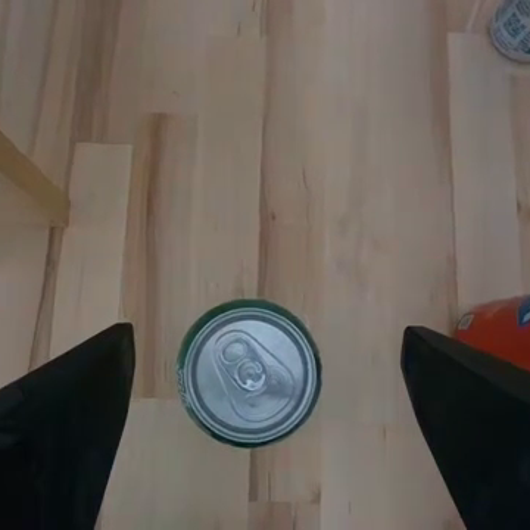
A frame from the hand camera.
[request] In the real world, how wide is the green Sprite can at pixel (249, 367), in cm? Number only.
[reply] 5.8
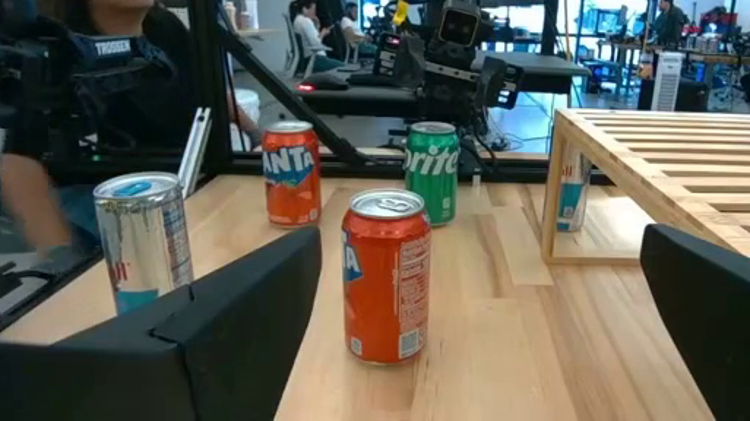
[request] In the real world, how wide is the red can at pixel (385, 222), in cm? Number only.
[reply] 6.0
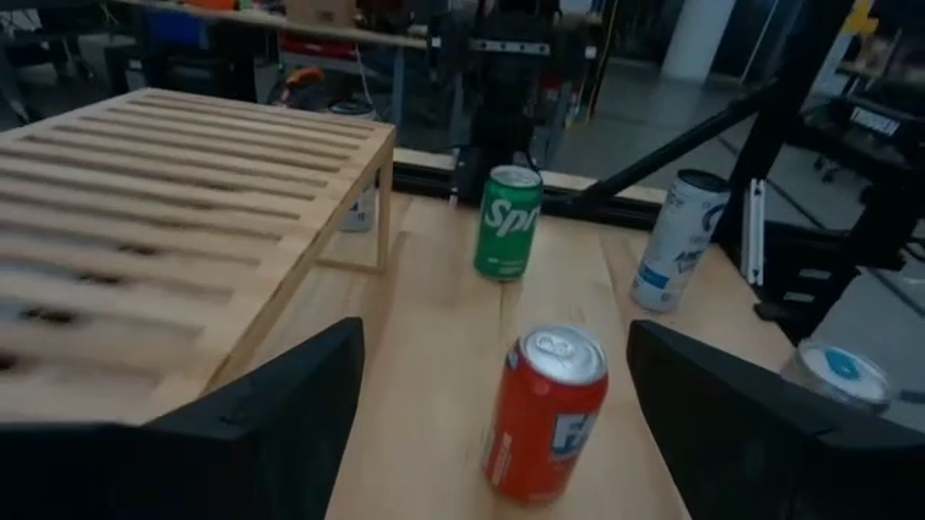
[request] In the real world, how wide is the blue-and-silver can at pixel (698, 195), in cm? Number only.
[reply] 5.6
